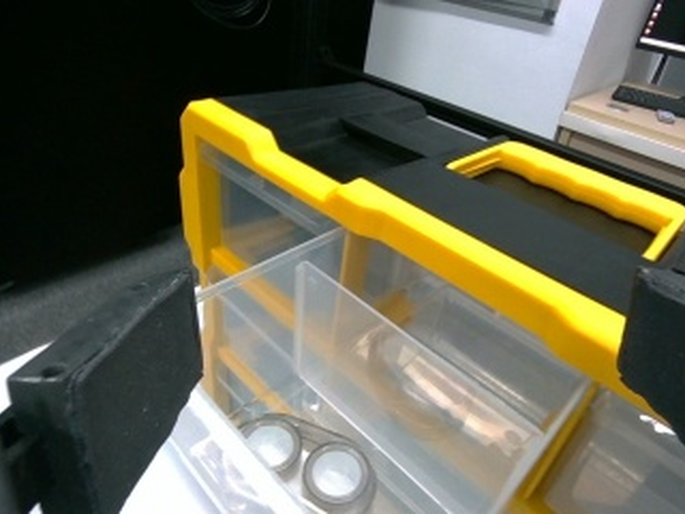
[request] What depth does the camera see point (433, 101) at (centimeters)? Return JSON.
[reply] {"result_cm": 112}
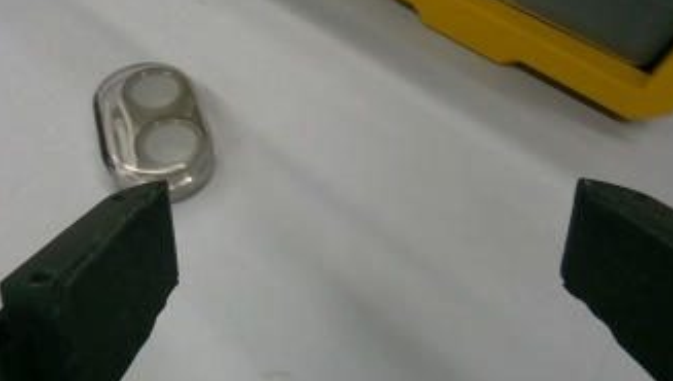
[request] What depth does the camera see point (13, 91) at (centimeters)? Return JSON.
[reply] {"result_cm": 20}
